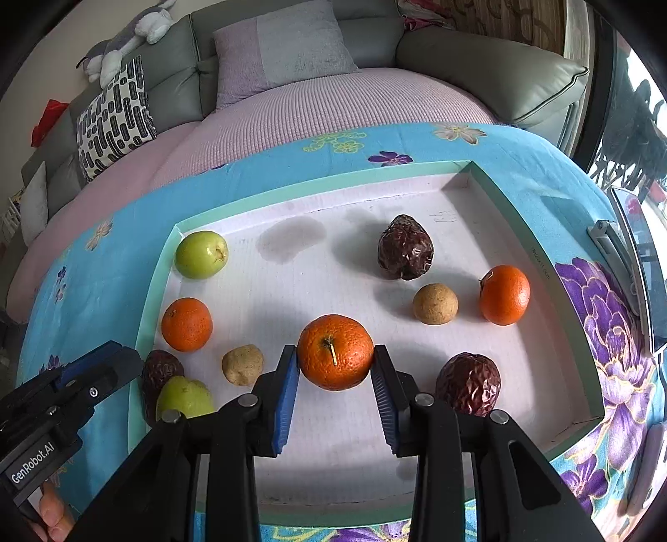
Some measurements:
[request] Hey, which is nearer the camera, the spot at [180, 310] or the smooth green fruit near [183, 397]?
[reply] Should be the smooth green fruit near [183, 397].
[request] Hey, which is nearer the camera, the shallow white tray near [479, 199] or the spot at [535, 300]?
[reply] Should be the spot at [535, 300].
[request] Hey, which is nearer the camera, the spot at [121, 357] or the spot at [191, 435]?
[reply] Should be the spot at [191, 435].
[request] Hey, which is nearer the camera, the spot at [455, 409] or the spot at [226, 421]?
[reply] Should be the spot at [226, 421].
